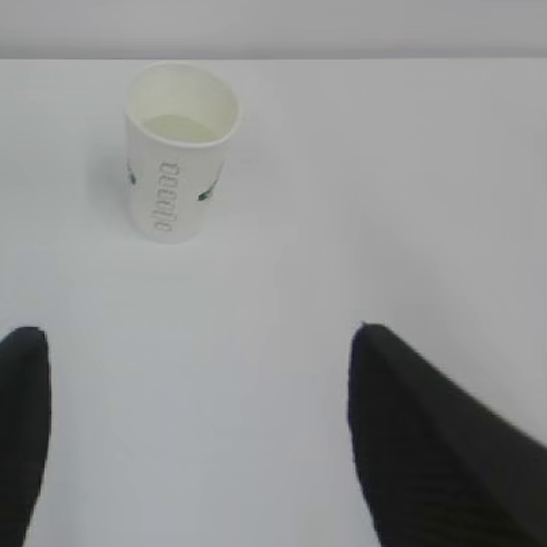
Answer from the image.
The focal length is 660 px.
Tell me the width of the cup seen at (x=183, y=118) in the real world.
~6.7 centimetres
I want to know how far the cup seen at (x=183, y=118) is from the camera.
~47.6 centimetres
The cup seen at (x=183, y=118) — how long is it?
~12.6 centimetres
